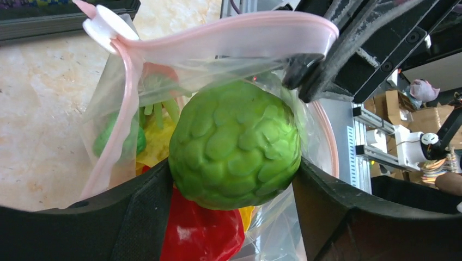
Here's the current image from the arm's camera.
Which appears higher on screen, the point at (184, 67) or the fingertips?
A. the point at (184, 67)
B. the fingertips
A.
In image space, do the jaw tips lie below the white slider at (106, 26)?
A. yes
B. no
A.
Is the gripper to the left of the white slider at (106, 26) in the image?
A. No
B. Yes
A.
